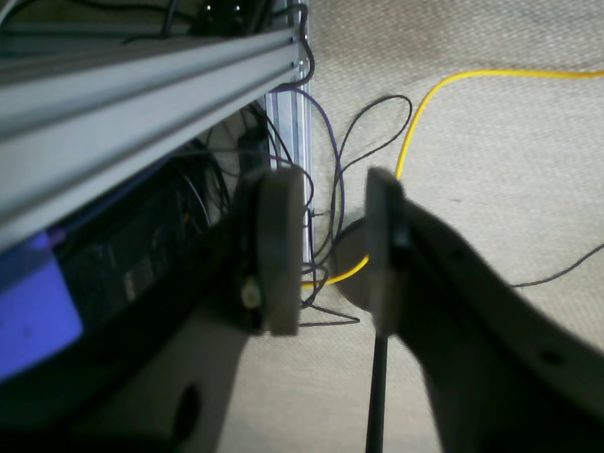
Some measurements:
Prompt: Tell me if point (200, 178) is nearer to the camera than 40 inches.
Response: Yes.

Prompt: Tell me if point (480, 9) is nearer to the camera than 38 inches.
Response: Yes.

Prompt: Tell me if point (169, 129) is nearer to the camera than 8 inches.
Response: No.

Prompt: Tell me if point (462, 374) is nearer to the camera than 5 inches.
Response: Yes.

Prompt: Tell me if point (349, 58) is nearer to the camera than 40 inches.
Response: Yes.

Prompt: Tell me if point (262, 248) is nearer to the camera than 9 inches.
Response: Yes.

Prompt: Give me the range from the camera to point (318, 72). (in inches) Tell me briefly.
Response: I'd say 24.4 inches.

